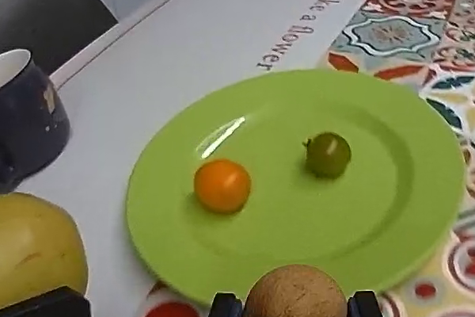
distance from the orange fruit seen at <222, 185> to the smaller green fruit seen at <328, 154> is roughly 2.7 inches
Seen from the camera, the orange fruit seen at <222, 185> lies at a depth of 11.5 inches.
The physical width of the orange fruit seen at <222, 185> comes out to 1.4 inches.
In the real scene, the green plate seen at <367, 225> and the dark blue mug seen at <11, 107> are separated by 11.0 inches, point to point.
